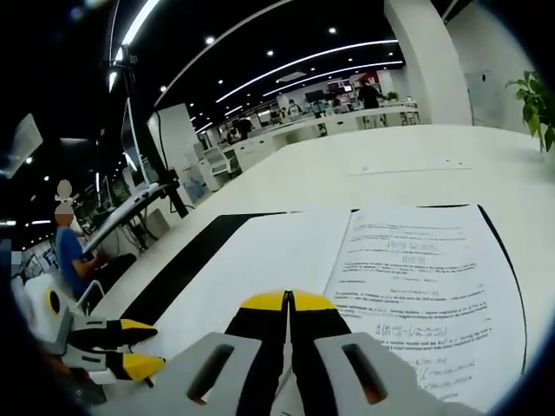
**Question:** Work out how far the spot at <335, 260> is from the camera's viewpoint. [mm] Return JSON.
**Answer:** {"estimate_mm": 169}

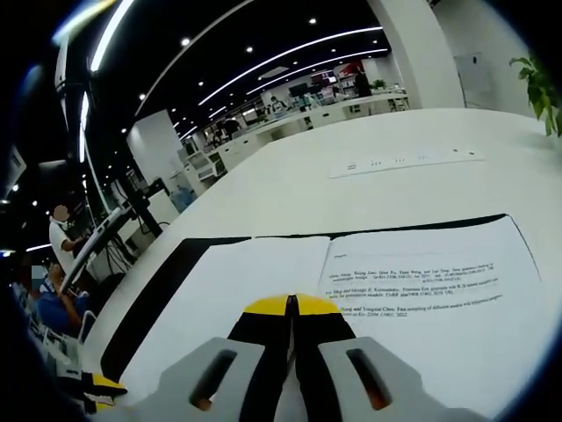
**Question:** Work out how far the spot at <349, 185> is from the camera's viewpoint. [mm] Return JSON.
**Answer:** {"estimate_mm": 249}

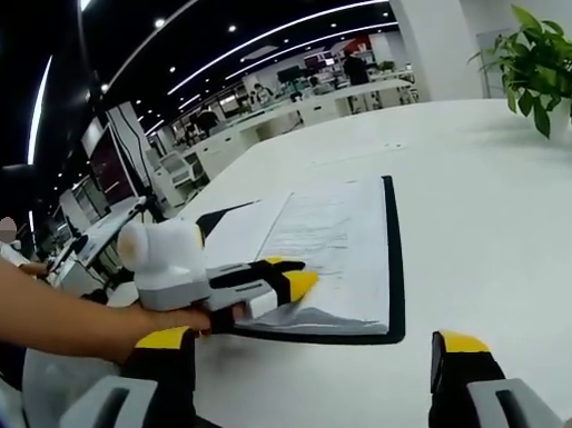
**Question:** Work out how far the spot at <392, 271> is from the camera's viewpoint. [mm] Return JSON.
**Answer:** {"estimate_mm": 228}

